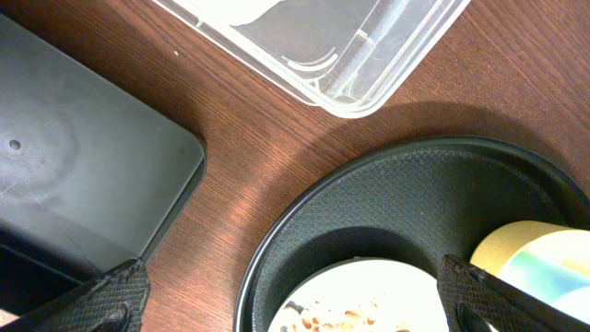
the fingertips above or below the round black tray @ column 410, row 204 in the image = below
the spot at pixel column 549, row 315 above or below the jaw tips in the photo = below
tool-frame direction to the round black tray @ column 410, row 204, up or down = down
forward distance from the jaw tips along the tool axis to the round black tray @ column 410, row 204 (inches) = 6.2
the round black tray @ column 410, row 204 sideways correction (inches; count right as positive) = 4.1
